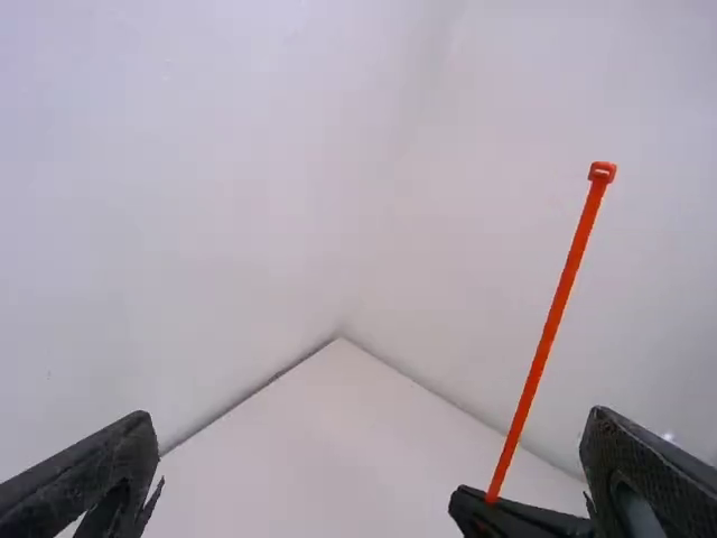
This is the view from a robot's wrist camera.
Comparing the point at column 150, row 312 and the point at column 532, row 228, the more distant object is the point at column 532, row 228.
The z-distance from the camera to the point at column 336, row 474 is 68.3 centimetres.
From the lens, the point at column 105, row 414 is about 49.0 centimetres away.
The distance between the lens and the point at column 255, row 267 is 62.6 centimetres.
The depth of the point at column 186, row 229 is 47.6 centimetres.
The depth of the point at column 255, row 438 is 68.7 centimetres.
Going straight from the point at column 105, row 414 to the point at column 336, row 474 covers 35.1 centimetres.
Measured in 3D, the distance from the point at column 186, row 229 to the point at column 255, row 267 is 16.0 centimetres.
